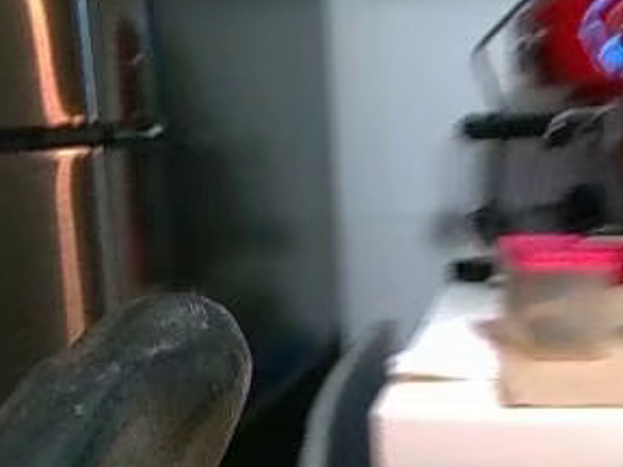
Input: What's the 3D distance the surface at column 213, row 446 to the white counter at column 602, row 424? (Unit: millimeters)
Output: 388
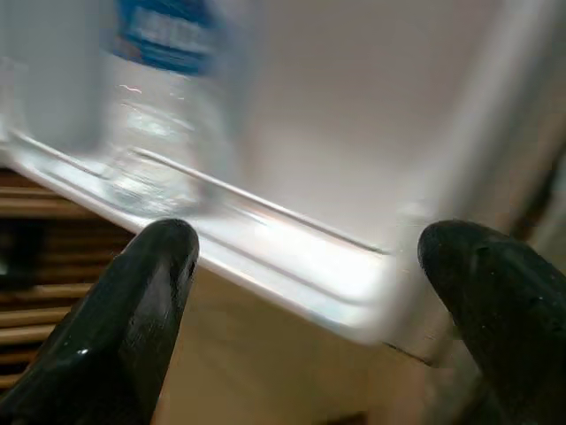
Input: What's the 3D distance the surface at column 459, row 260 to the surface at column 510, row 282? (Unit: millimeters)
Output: 15
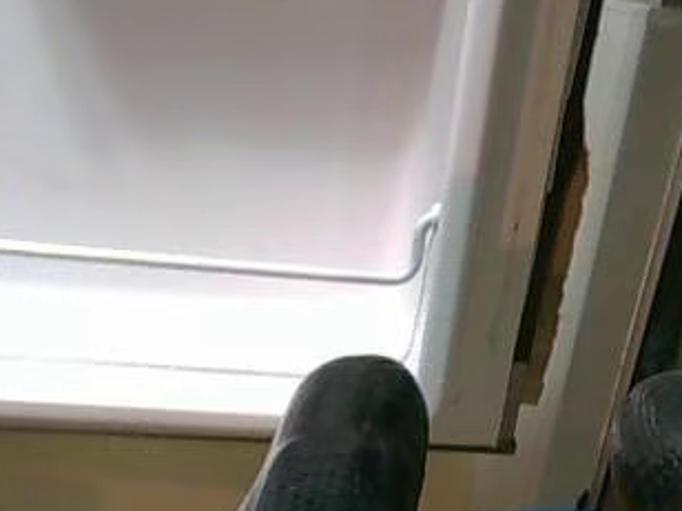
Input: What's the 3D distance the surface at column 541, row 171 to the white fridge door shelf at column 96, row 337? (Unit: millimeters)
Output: 161
